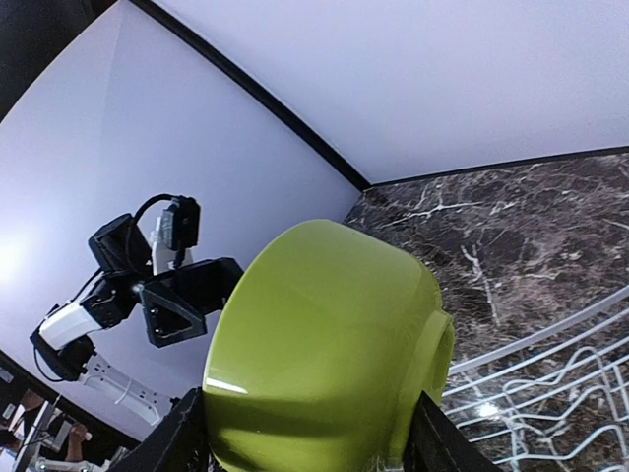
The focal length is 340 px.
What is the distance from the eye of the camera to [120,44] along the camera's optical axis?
707 millimetres

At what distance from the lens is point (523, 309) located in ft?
1.11

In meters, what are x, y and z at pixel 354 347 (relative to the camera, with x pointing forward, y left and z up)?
(0.081, -0.010, -0.028)

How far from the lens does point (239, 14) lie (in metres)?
0.62

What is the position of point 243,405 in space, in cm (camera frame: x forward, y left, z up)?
(7.9, 1.8, -4.4)

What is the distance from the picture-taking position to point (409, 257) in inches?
4.41

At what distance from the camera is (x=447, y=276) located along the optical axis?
1.572 feet

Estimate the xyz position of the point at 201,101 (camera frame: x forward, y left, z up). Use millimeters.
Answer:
(811, 298, 357)

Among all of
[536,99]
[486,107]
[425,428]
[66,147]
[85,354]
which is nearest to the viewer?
[425,428]

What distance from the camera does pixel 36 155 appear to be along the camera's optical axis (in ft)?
2.09

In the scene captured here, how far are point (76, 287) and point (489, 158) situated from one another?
3.190ft

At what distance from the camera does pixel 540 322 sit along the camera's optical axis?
0.31 m

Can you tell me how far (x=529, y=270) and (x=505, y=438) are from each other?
20.5cm

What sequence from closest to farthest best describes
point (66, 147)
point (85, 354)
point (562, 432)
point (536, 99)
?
point (562, 432)
point (536, 99)
point (85, 354)
point (66, 147)

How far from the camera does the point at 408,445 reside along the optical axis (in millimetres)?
87

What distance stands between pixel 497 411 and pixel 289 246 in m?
0.32

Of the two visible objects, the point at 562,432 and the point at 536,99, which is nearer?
the point at 562,432

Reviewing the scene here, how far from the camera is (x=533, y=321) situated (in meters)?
0.32

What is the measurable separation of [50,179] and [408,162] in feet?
2.91

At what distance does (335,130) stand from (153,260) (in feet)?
2.04

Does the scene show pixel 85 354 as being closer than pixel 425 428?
No

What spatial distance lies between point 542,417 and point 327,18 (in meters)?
0.65

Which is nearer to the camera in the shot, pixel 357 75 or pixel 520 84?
pixel 520 84
